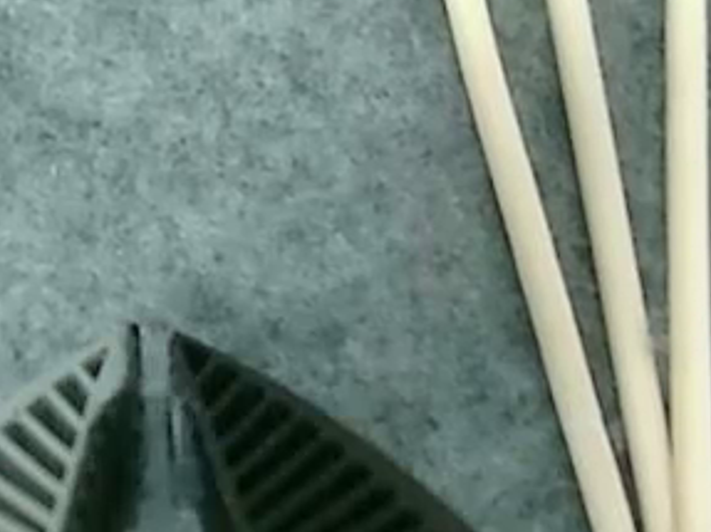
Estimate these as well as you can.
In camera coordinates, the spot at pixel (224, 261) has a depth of 5.9 inches.
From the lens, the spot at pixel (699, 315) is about 6.5 inches away.
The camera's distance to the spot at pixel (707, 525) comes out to 6.4 inches.
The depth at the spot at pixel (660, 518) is 6.5 inches.
